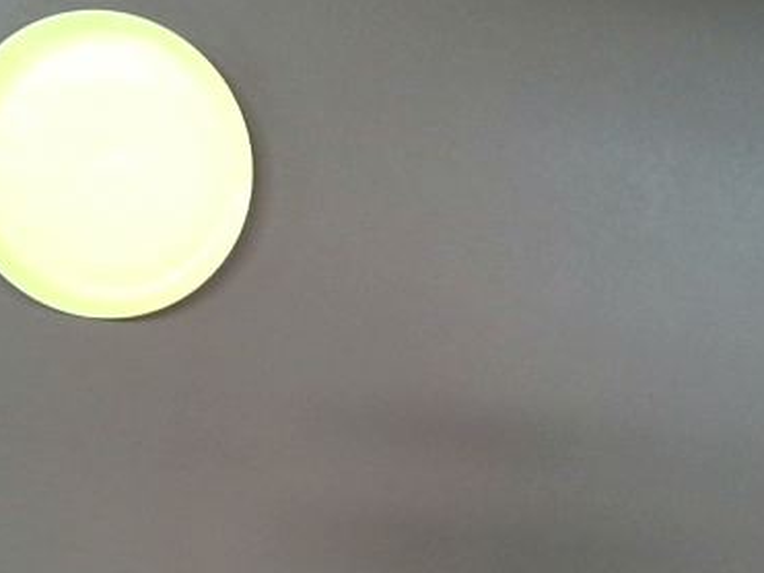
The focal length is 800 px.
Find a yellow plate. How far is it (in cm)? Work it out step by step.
Position in the image: (99, 139)
Edge pixels: (101, 11), (101, 316)
Apparent size = 316 − 11 = 305 px
Actual size ≈ 18.6 cm
Depth = focal length × actual size ÷ apparent size = 800 × 18.6 ÷ 305 = 48.8 cm
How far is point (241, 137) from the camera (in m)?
0.499
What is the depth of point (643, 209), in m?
0.541
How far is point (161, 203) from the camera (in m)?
0.513
